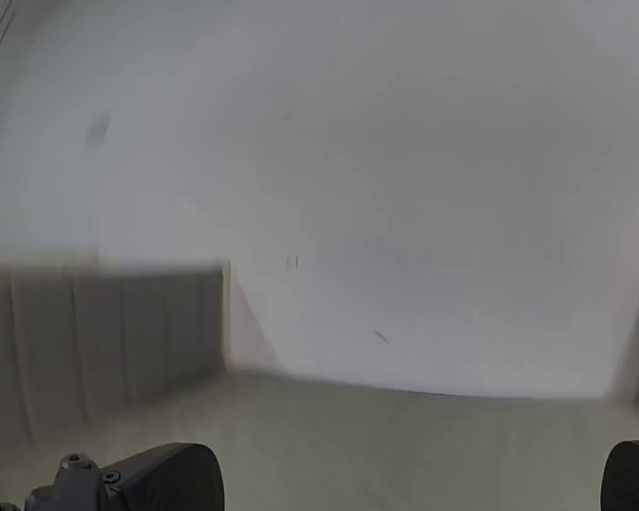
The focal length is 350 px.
Between the spot at pixel (504, 327) and the spot at pixel (143, 204), the object deeper in the scene is the spot at pixel (143, 204).
Taking depth into account, the spot at pixel (143, 204) and the spot at pixel (222, 208) are 49.0 cm apart.
Between the spot at pixel (222, 208) and the spot at pixel (433, 316), the one that comes first in depth is the spot at pixel (433, 316).
Of the two, the spot at pixel (595, 466) and the spot at pixel (386, 217), the one nearest the camera is the spot at pixel (595, 466).
The Euclidean distance from the spot at pixel (386, 217) to the spot at pixel (504, 327) measures 53.2 cm.
The range from the camera to the spot at pixel (556, 201) is 92.8 cm.
